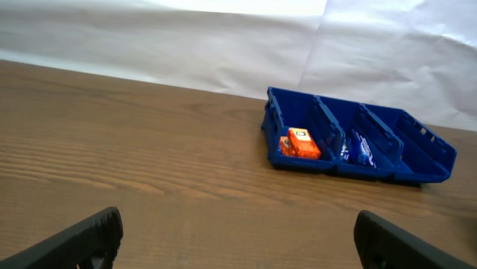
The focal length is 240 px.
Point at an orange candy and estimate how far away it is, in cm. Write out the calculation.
Location: (303, 146)
Endpoints: (292, 128), (311, 158)
Apparent size = √((311 - 292)² + (158 - 128)²) = 36 px
True size ≈ 6.0 cm
Distance from the camera = focal length · true size / apparent size = 240 · 6.0 / 36 = 40.0 cm
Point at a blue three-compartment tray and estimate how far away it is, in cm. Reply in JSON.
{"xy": [414, 156], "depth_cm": 44.5}
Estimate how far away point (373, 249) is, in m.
0.079
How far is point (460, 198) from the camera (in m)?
0.416
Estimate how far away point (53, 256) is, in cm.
6.7
